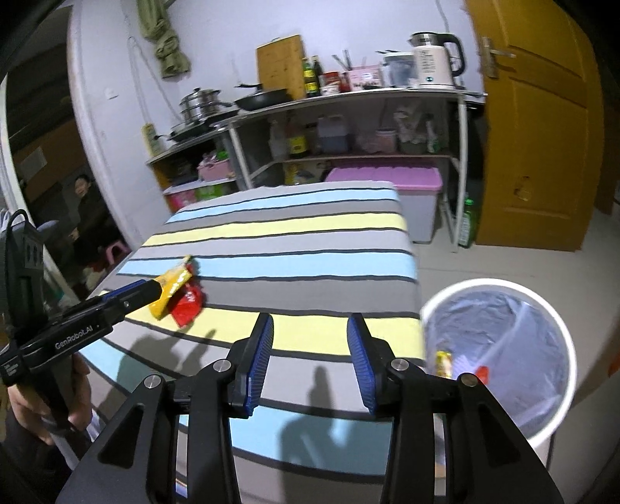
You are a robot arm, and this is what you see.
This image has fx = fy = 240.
The spot at pixel (331, 450) is more remote from the camera than the spot at pixel (268, 328) by 0.026 m.
In this image, the spot at pixel (183, 306) is behind the spot at pixel (273, 370) by roughly 0.085 m.
The image puts the spot at pixel (188, 140) at a depth of 1.078 m.
Between the spot at pixel (211, 99) and the spot at pixel (123, 378), the one more in the foreground is the spot at pixel (123, 378).
